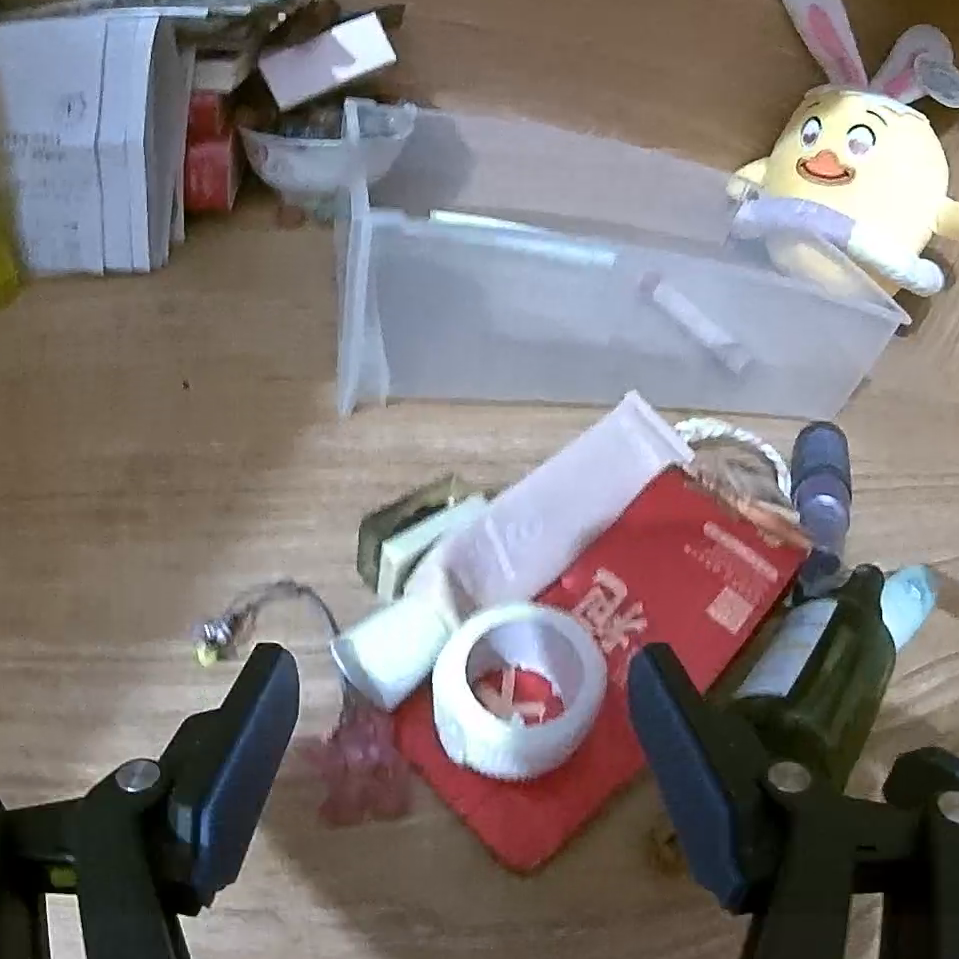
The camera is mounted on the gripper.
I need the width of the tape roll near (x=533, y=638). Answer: 37 mm
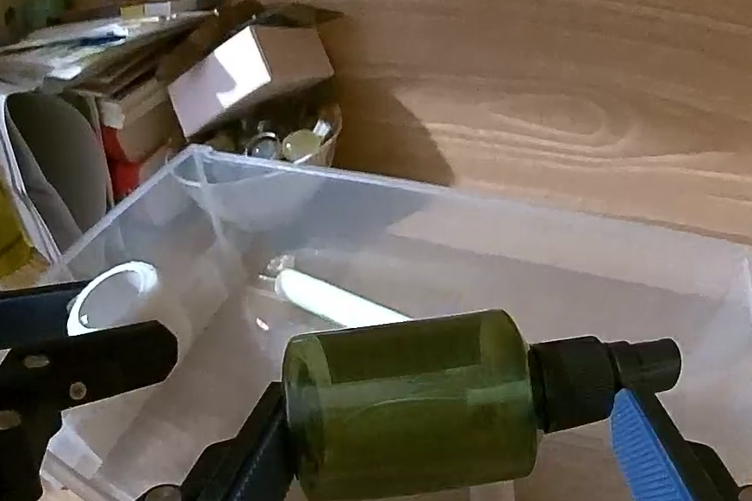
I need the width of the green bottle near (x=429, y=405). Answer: 37 mm
